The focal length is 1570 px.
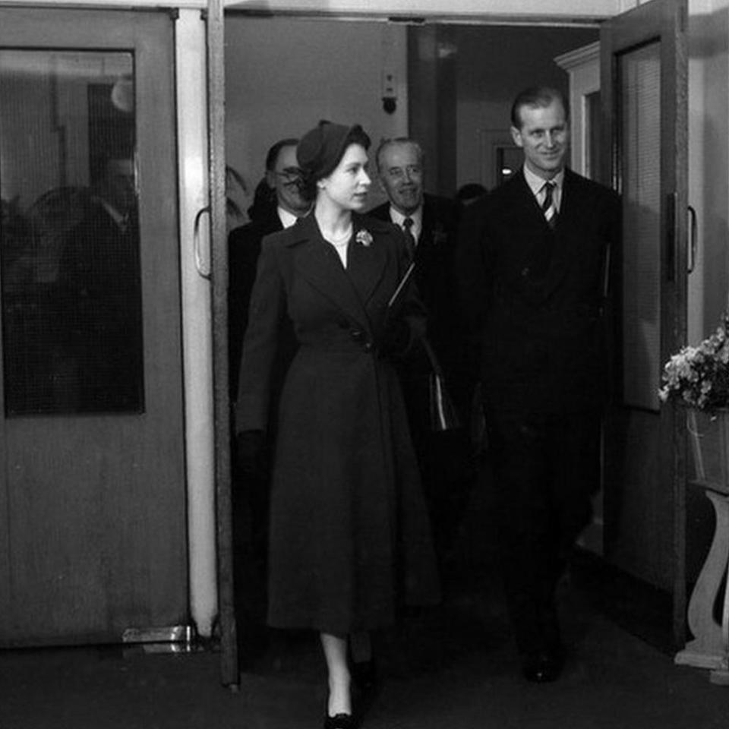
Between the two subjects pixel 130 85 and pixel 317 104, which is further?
pixel 317 104

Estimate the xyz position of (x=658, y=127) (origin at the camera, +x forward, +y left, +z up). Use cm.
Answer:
(545, -102, 82)

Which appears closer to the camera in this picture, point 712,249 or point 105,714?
point 105,714

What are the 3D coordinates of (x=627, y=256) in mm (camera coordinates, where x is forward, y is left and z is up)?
(5754, -961, 395)

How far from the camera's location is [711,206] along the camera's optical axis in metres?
5.75

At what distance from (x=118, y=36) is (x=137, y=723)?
229 cm

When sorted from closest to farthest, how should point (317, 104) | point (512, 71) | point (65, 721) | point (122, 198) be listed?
1. point (65, 721)
2. point (122, 198)
3. point (317, 104)
4. point (512, 71)

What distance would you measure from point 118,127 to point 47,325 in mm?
718

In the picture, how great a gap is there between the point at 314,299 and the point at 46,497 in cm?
155

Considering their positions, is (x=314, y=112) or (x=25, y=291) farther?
(x=314, y=112)

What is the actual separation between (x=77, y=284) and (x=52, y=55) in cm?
78

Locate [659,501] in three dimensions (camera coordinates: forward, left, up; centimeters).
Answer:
(545, -102, -47)

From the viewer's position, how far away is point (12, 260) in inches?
211

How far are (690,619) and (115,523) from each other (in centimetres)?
196

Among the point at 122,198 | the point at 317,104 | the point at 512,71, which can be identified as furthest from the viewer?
the point at 512,71

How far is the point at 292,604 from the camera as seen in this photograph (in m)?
4.39

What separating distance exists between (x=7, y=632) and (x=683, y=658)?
229 cm

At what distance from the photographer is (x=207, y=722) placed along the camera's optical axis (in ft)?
14.8

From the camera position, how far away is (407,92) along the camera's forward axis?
31.7 ft

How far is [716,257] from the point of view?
574 centimetres

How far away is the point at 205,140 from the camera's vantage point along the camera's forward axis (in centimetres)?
541

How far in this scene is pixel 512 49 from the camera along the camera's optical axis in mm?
13414

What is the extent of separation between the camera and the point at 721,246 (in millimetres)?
5695
